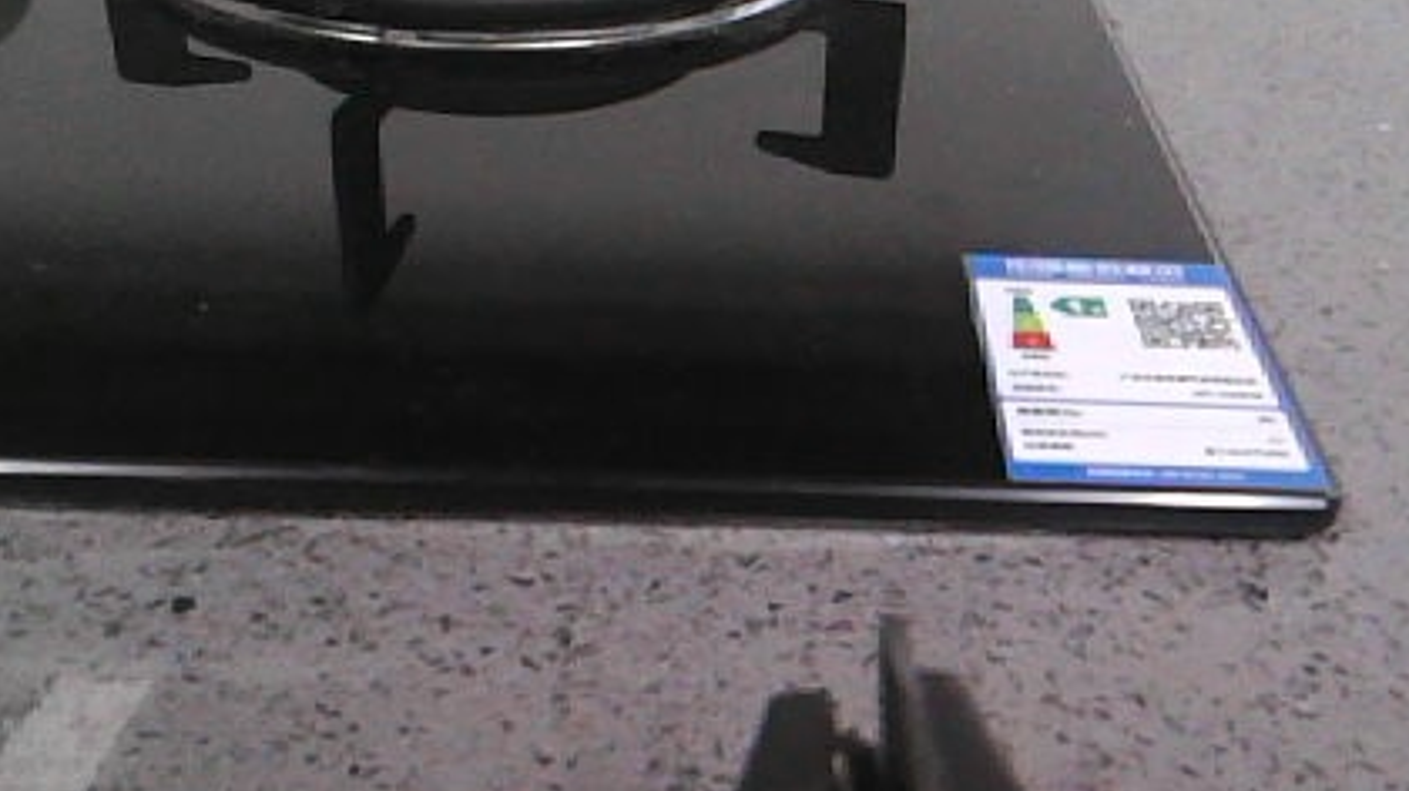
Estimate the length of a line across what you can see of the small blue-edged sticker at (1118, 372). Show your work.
Actual size ≈ 4.6 cm
Opposite edges: (986, 366), (1284, 380)
Size in the image = √((1284 - 986)² + (380 - 366)²) = 298 px
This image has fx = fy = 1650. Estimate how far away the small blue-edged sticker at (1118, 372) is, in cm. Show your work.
Distance from the camera = focal length × actual size / size in the image = 1650 × 4.6 / 298 = 25.5 cm
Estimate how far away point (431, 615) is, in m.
0.206
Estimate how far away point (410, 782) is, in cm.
18.3
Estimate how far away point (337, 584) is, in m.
0.210
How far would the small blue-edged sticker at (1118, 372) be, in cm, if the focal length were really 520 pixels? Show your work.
Distance from the camera = focal length × actual size / size in the image = 520 × 4.6 / 298 = 8.0 cm
